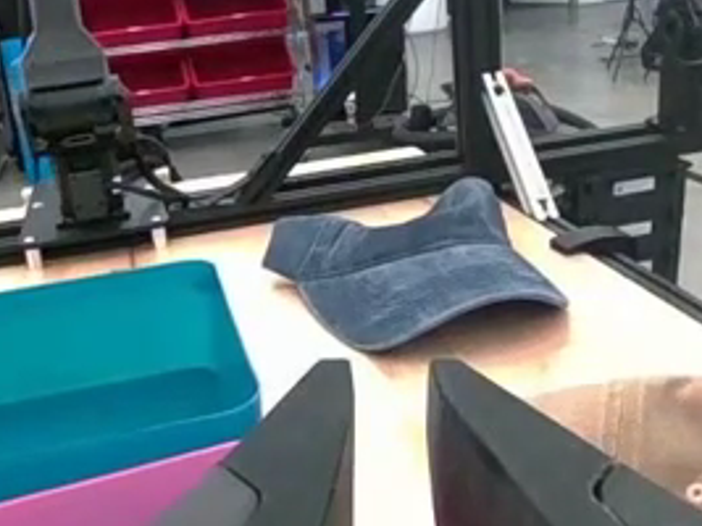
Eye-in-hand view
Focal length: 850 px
From the camera's viewpoint, is the spot at (421,269) closer in than the spot at (206,195)?
(a) Yes (b) No
Answer:
a
the depth at the spot at (361,277)?
(a) 32.1 in (b) 45.6 in (c) 22.6 in
Answer:
c
What's the range from the camera to the spot at (227,422)?
(a) 6.8 in (b) 13.9 in
Answer:
b
what is distance of the spot at (658,22) to the camera
(a) 33.1 in (b) 59.5 in
Answer:
a
Estimate depth: the spot at (661,477).
(a) 13.9 in (b) 30.4 in
Answer:
a
